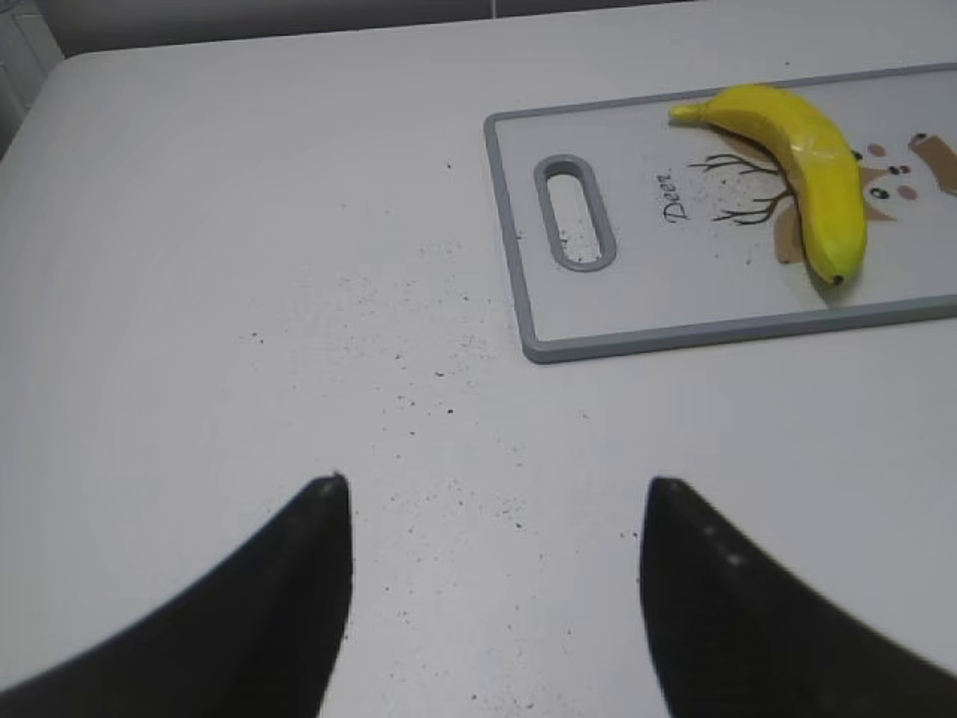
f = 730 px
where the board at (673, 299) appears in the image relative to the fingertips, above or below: above
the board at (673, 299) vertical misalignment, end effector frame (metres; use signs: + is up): -0.056
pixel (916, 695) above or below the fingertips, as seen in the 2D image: below
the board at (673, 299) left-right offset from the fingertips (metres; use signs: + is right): 0.106
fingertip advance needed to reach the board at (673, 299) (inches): 12.0
